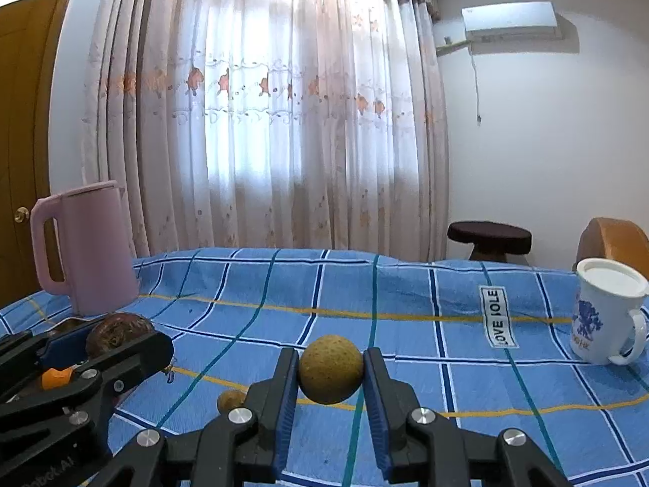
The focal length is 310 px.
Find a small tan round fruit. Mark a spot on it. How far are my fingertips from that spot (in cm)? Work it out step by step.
Where the fingertips would meet: at (329, 362), depth ≈ 12.9 cm
Small tan round fruit: at (330, 370), depth ≈ 10.8 cm
Ahead = object depth - fingertip depth = 10.8 - 12.9 = -2.1 cm
Right of the fingertips ≈ 0.0 cm
Down from the fingertips ≈ -0.3 cm
Straight-line distance = √(ahead² + right² + down²) = √((-2.1)² + 0.0² + (-0.3)²) = 2.1 cm
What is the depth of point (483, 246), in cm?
182.0
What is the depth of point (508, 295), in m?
0.343
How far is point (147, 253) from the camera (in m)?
0.988
